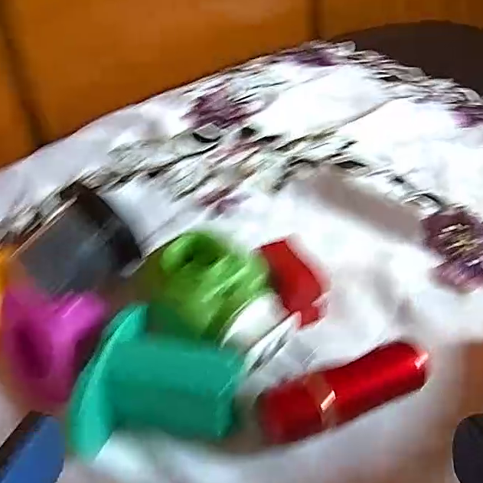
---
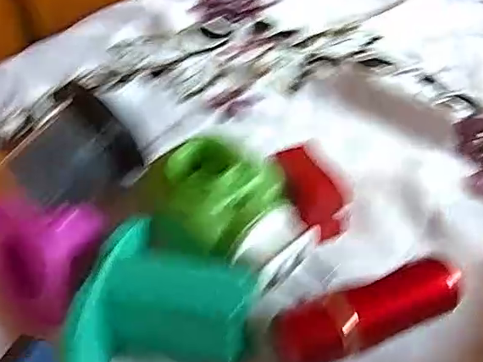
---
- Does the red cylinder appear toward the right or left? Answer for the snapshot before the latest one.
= right
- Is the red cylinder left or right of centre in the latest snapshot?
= right
